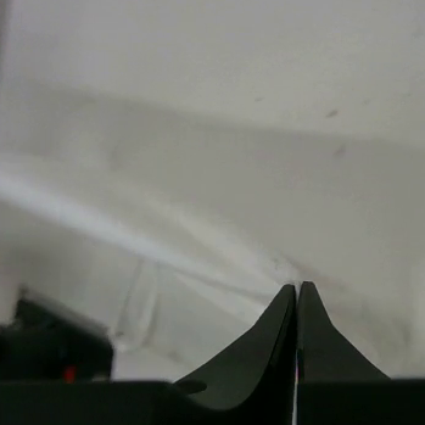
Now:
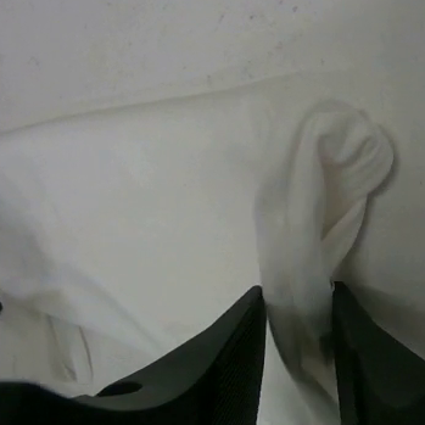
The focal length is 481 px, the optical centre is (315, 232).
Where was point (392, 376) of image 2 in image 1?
on the gripper
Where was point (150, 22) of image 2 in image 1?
out of view
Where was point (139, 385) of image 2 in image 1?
on the gripper
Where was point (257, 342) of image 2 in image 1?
on the gripper
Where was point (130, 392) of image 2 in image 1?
on the gripper
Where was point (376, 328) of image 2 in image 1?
on the gripper
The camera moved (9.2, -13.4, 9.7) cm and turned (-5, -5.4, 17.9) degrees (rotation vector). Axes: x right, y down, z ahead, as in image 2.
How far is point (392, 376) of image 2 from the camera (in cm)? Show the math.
Same point in image 1: it moves with the camera, so can't triangulate
Depth ≈ 7.8 cm
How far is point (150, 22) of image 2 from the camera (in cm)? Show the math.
Same point in image 1: out of view, so can't triangulate
Depth ≈ 18.6 cm
